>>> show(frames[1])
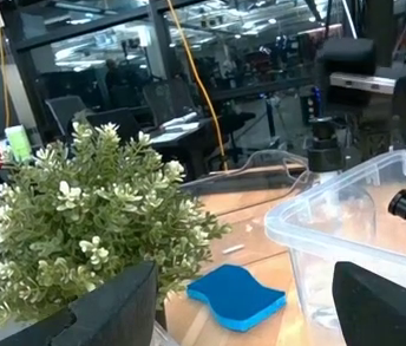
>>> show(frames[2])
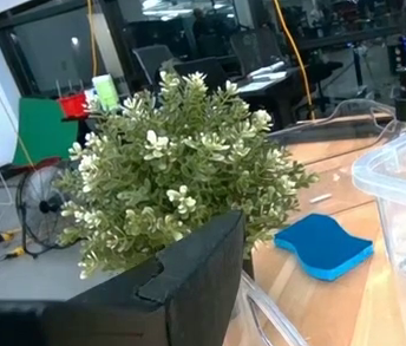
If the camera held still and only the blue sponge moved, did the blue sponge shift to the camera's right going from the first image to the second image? Yes.
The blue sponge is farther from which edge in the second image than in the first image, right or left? Left.
